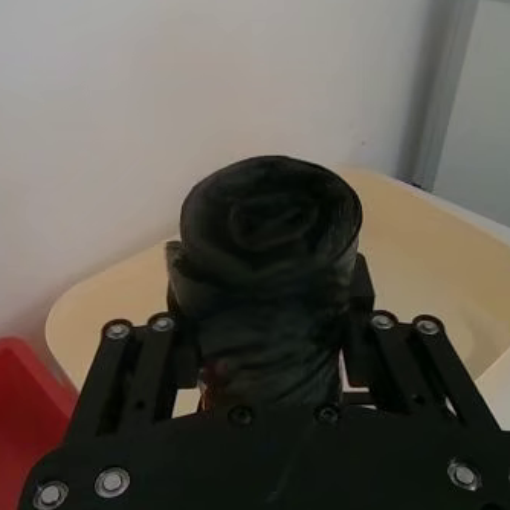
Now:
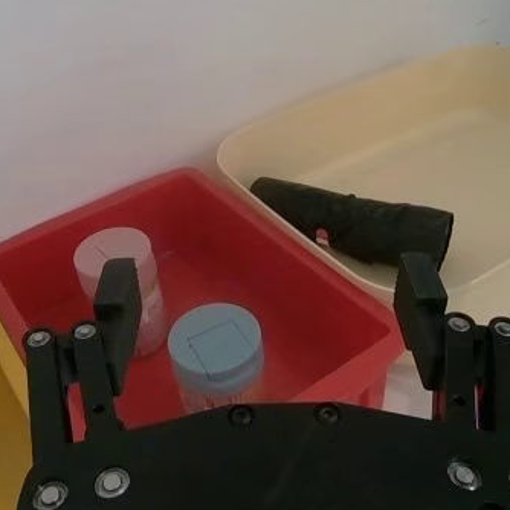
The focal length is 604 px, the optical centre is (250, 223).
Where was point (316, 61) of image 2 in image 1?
[169, 195]
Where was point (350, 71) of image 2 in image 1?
hidden
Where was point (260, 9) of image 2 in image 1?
[100, 155]
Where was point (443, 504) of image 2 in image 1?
on the gripper
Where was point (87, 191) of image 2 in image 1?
out of view
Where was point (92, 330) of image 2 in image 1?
on the gripper
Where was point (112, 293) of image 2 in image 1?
on the gripper
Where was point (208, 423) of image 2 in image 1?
on the gripper
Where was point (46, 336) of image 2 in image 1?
on the gripper
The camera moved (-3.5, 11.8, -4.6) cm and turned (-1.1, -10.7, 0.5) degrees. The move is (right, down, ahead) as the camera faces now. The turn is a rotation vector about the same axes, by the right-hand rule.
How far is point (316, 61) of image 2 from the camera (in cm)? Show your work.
Same point in image 1: (169, 195)
Lens distortion: small
Without the rotation = (169, 195) rotated by (1.1, 10.7, -0.5) degrees = (282, 184)
Disparity in y = 184 - 61 = 123 px
Pixels from centre = 184 - 223 = -39 px
Depth = (focal length × move down - pixels from centre × move ahead) / disparity = (604 × 11.8 - (-39) × (-4.6)) / 123 = (7127.2 - 179.4) / 123 = 6947.8 / 123 = 56.5 cm
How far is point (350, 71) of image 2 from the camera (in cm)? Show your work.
Same point in image 1: hidden, so can't triangulate
Depth ≈ 60.4 cm
